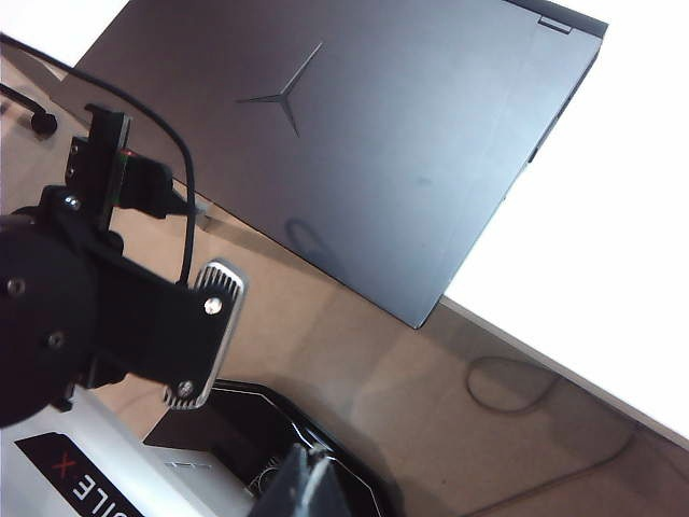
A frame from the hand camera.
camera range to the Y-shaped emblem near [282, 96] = 36.9 cm
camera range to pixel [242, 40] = 38.9 cm
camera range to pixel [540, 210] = 33.9 cm
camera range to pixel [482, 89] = 34.4 cm
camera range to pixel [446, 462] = 97.6 cm
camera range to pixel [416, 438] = 99.6 cm
